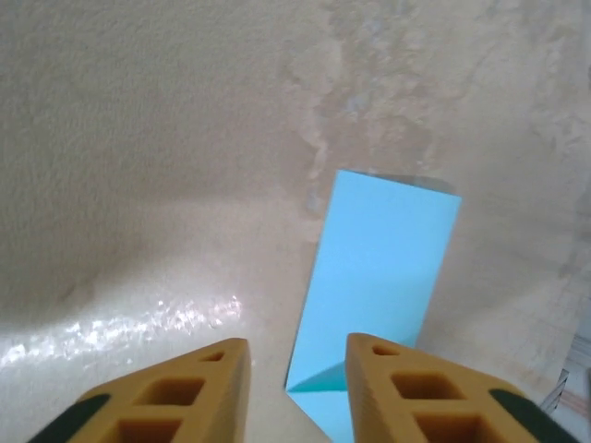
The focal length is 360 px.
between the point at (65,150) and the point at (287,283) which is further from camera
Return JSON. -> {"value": "point at (287,283)"}
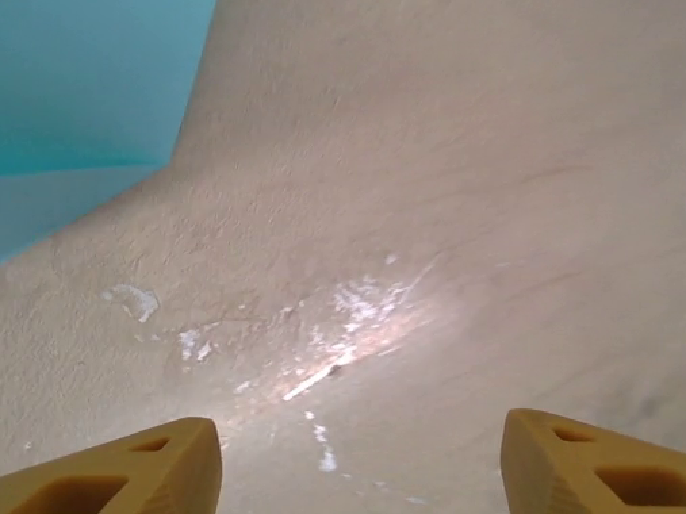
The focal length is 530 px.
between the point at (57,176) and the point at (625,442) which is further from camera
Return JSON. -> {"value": "point at (57,176)"}
